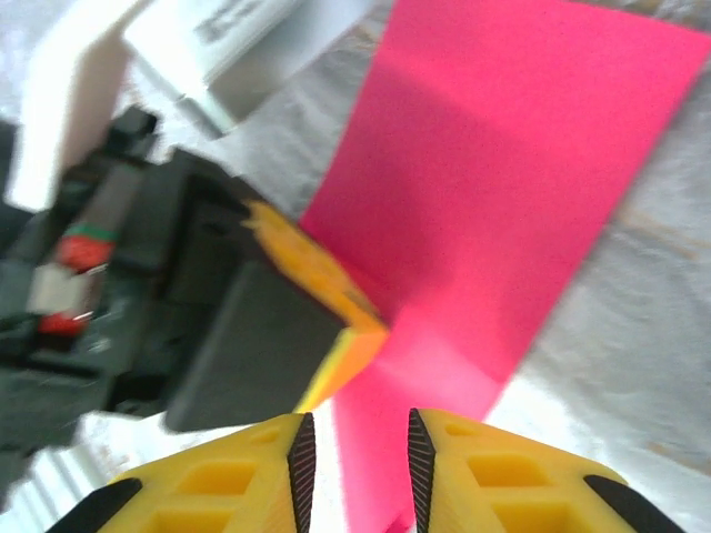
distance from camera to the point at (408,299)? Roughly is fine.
15 centimeters
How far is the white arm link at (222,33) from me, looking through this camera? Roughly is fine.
8 centimeters
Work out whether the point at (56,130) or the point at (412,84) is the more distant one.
The point at (412,84)
